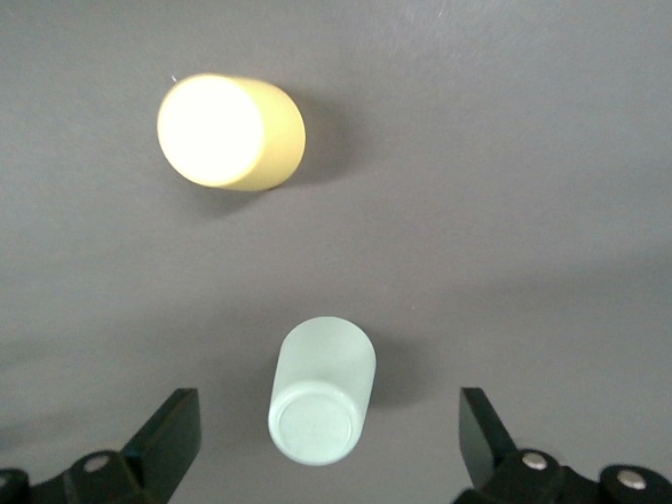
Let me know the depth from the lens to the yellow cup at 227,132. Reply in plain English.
22.8 centimeters or so.
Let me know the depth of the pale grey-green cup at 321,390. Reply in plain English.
24.8 centimeters or so.
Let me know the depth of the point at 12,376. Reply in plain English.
36.1 centimeters or so.
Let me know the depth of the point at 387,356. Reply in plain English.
34.2 centimeters or so.
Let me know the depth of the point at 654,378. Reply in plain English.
33.5 centimeters or so.
